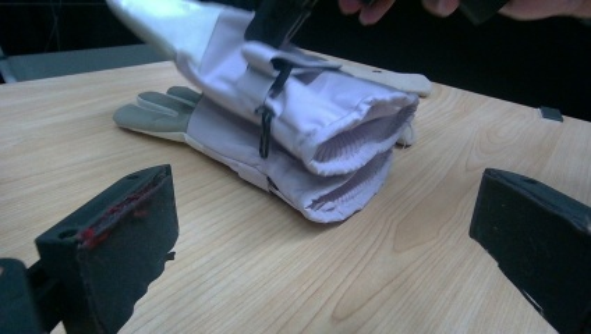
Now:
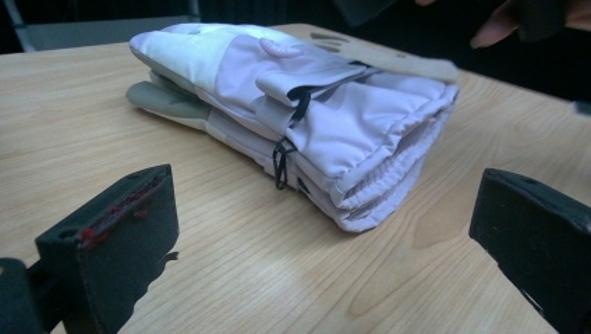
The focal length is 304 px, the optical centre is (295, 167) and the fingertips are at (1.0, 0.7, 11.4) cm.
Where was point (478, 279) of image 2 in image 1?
[456, 277]
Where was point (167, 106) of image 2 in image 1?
[150, 122]
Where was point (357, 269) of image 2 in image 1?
[340, 276]
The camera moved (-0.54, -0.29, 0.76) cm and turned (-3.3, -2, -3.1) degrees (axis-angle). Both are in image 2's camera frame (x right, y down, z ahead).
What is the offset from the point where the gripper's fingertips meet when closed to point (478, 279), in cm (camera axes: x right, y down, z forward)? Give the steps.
In image 1: (456, 277)
Lens distortion: small, but the parallax is too slight for a reliable depth
Depth ≈ 15.5 cm
Right of the camera = (x - centre x) × depth / focal length = (478 - 295) × 15.5 / 304 = 9.3 cm
Down from the camera = (y - centre y) × depth / focal length = (279 - 167) × 15.5 / 304 = 5.7 cm
From the fingertips = (right, down, depth) - fingertips = (9.3, 5.7, 15.5) - (1.0, 0.7, 11.4) = (8.3, 5.0, 4.1) cm
Is that point where the fingertips would close? no
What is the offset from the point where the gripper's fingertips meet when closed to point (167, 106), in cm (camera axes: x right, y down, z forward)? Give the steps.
In image 1: (150, 122)
Lens distortion: small
Without the rotation = (150, 122) rotated by (3.3, 2, 3.1) degrees = (164, 97)
Disparity in y = 97 - 106 = -9 px, too small to triangulate
Depth ≈ 24.6 cm
Right of the camera = (x - centre x) × depth / focal length = (167 - 295) × 24.6 / 304 = -10.4 cm
Down from the camera = (y - centre y) × depth / focal length = (106 - 167) × 24.6 / 304 = -4.9 cm
From the fingertips = (right, down, depth) - fingertips = (-10.4, -4.9, 24.6) - (1.0, 0.7, 11.4) = (-11.4, -5.6, 13.2) cm
Is that point where the fingertips would close? no
